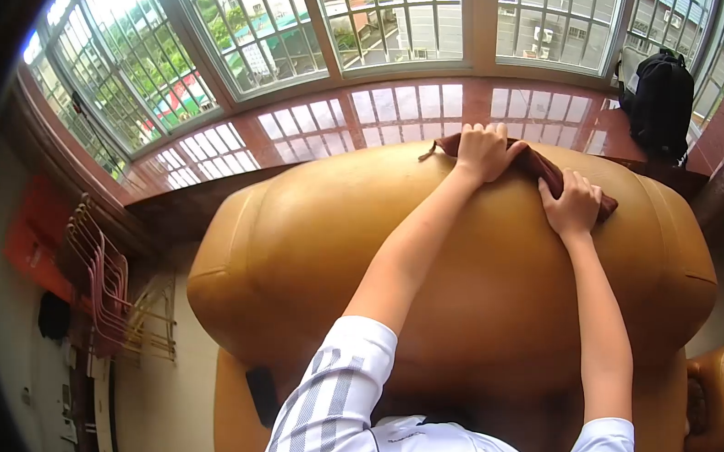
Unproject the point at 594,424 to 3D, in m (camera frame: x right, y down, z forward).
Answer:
(0.193, 0.172, 0.135)

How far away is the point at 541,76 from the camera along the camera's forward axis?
1019 mm

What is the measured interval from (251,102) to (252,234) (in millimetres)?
1318

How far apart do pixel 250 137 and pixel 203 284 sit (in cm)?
146.2

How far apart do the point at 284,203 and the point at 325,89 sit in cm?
108.6

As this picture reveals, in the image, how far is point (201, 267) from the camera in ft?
1.911

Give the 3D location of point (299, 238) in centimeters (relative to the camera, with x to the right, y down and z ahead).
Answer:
(-10.1, 2.0, 44.8)

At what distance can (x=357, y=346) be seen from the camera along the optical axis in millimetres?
197

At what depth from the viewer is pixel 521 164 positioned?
0.375 meters

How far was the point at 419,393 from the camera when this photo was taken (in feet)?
1.680

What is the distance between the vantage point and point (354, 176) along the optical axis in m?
0.456

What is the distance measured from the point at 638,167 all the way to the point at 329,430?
133.4 centimetres

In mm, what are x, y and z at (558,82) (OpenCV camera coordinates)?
(922, -747, 1018)

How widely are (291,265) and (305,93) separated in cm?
126.5

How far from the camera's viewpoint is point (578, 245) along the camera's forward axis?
0.280 m

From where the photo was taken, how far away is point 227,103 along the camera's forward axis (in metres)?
1.498

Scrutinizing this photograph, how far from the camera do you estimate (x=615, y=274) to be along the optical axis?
297mm
